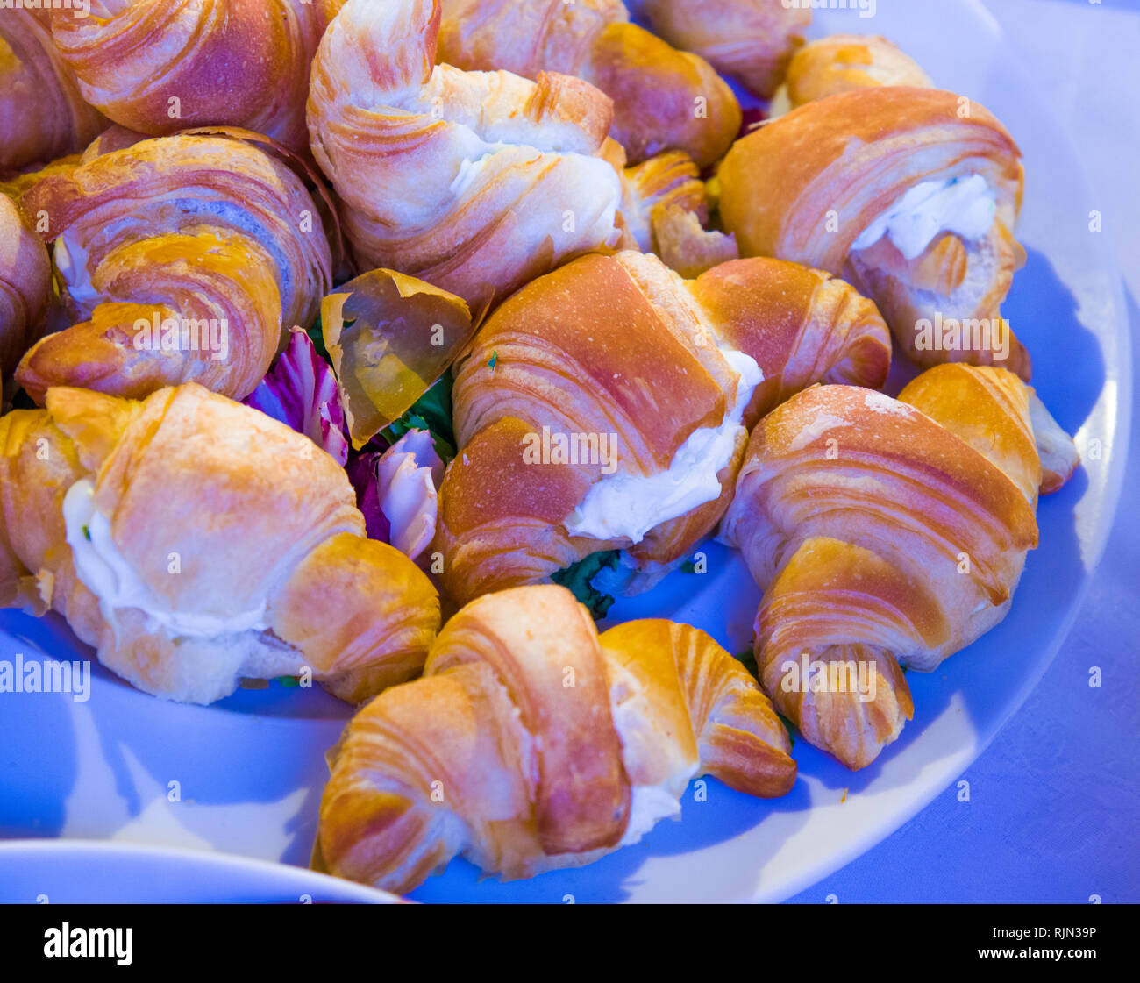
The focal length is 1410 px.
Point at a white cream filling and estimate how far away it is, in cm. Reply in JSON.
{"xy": [129, 583], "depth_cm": 28.5}
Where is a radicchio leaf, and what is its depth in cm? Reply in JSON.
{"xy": [304, 395], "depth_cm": 33.1}
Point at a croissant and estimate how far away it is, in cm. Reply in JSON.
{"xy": [539, 743], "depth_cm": 27.5}
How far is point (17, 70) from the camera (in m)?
0.336
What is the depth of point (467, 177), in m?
0.328
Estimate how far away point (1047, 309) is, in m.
0.380
